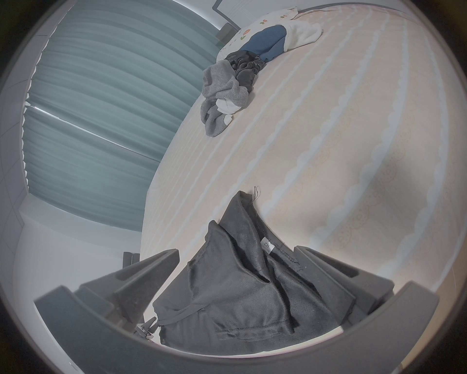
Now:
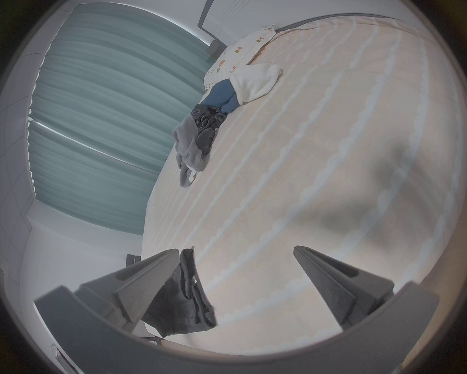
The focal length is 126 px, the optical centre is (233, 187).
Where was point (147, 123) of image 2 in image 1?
[151, 104]
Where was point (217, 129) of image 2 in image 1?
[256, 74]
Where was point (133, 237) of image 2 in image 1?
[130, 233]
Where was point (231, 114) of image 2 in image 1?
[273, 60]
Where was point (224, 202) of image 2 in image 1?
[307, 110]
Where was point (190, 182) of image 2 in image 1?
[226, 125]
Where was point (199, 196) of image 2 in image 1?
[249, 128]
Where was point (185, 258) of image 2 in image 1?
[244, 209]
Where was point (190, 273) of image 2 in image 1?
[257, 234]
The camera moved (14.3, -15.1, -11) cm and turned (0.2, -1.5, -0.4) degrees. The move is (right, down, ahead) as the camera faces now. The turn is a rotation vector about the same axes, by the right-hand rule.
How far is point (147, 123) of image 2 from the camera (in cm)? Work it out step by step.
In image 1: (151, 104)
Lens distortion: too large to triangulate
Depth ~ 117.2 cm
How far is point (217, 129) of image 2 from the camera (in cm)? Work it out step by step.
In image 1: (256, 74)
Lens distortion: too large to triangulate
Depth ~ 43.3 cm
